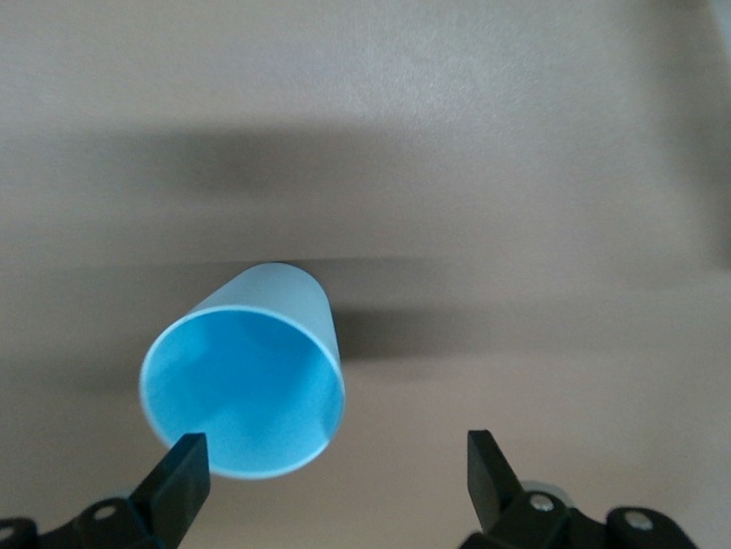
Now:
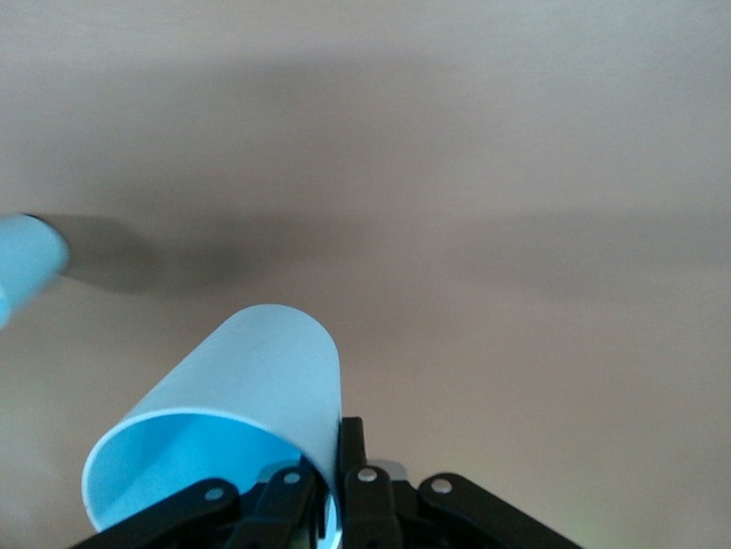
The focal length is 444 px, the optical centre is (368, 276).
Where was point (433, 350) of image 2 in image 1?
out of view
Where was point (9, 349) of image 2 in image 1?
out of view
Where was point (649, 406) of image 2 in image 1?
out of view
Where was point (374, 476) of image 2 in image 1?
on the gripper
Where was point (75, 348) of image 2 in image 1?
out of view
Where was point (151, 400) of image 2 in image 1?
moved
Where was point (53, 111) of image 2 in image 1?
out of view
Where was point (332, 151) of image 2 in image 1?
out of view
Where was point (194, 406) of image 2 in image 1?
moved
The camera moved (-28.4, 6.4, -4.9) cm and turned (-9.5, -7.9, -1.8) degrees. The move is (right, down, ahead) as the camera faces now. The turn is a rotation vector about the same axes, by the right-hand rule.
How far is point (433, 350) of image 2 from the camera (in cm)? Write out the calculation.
In image 1: out of view, so can't triangulate
Depth ≈ 40.3 cm
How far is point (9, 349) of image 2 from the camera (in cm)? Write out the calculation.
In image 1: out of view, so can't triangulate
Depth ≈ 45.7 cm
